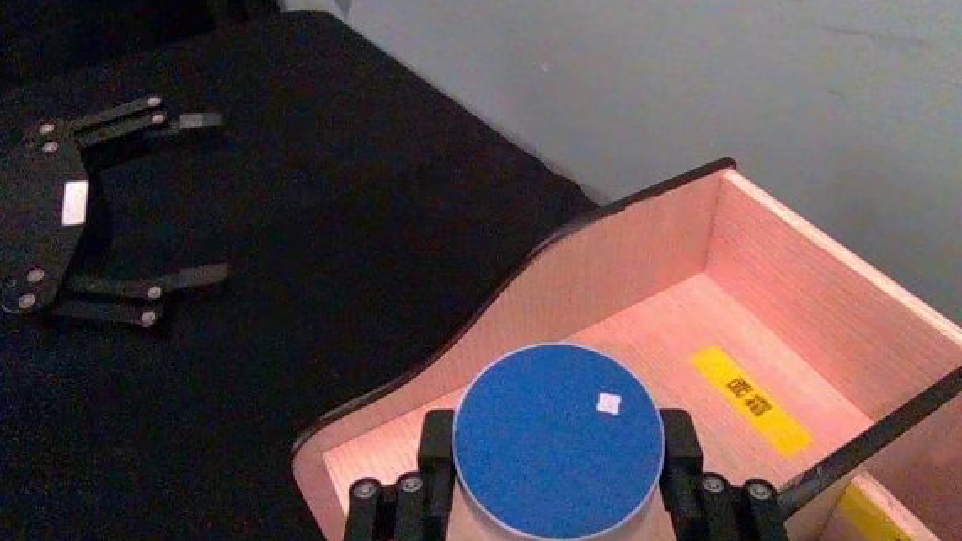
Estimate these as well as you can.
the round blue lid at pixel (560, 442) aperture needed: 5 cm
the yellow label at pixel (750, 398) or the round blue lid at pixel (560, 442) farther away: The yellow label
